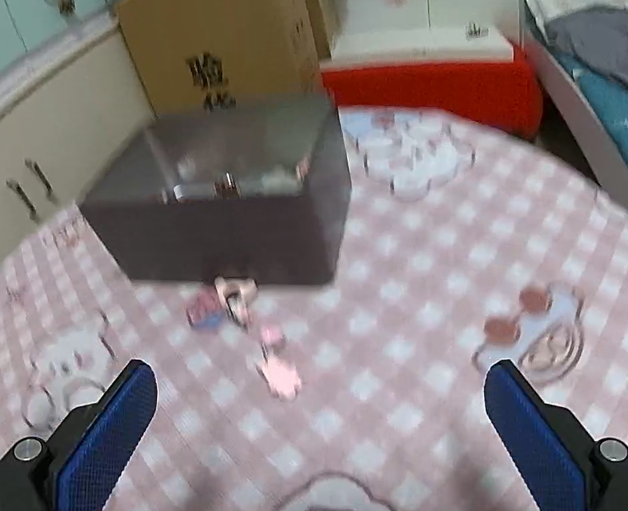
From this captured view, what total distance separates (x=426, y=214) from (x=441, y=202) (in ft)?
0.04

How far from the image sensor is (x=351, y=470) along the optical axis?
6.02 inches

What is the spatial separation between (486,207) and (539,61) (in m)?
1.34

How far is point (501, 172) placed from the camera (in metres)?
0.25

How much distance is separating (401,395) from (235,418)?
0.252ft

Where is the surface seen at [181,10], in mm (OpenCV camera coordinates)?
(-333, -608, 859)

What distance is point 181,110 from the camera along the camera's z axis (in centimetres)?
109.5

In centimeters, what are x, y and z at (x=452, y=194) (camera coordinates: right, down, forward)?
(8.7, -3.8, 24.8)

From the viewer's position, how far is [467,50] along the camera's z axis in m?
1.19

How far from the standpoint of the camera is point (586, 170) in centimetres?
123.7

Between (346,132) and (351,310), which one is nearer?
(351,310)

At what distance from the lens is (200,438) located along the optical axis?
0.574ft

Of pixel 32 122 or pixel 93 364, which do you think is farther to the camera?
pixel 32 122

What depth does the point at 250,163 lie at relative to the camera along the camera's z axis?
0.28 meters

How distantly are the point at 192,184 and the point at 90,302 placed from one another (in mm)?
119

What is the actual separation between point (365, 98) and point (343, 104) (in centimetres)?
8.1

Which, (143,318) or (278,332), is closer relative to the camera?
(278,332)

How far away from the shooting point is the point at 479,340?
0.18m

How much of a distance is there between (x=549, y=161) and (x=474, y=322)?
5.78 inches

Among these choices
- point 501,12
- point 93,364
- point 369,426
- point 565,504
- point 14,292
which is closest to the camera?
point 565,504

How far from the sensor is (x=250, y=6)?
0.84m

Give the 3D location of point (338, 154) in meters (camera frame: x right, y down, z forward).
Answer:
(0.014, -0.060, 0.237)

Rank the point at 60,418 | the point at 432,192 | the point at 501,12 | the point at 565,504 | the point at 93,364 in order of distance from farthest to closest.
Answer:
the point at 501,12 → the point at 432,192 → the point at 93,364 → the point at 60,418 → the point at 565,504
